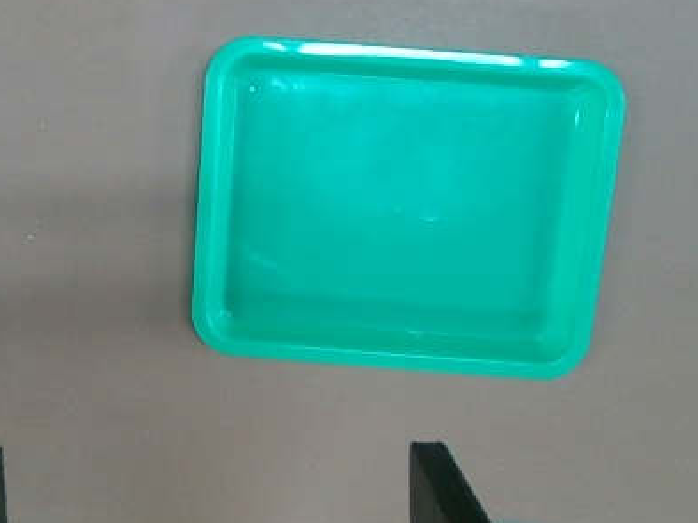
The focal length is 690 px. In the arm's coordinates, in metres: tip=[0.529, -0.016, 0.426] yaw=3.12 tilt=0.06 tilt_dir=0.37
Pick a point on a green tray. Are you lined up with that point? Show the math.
Green tray: at (404, 203)
Where the gripper would land: (265, 204)
Gap right in the picture: about 0.117 m
Gap up in the picture: about 0.000 m
Picture right, in the arm's axes = (cos(yaw), sin(yaw)) = (cos(3.12), sin(3.12)) = (-1.000, 0.022)
Picture up, in the arm's axes = (-sin(yaw), cos(yaw)) = (-0.022, -1.000)
Move = gap right * picture right + gap up * picture up = 0.117 * (-1.000, 0.022) + 0.000 * (-0.022, -1.000) = (-0.117, 0.003) m
New position = tip + move = (0.529, -0.016) + (-0.117, 0.003) = (0.412, -0.013) m
Distance to move = sqrt((-0.117)^2 + 0.003^2) = 0.117 m
Lined up (within 0.02 m)? 0.117 >= 0.02, so no
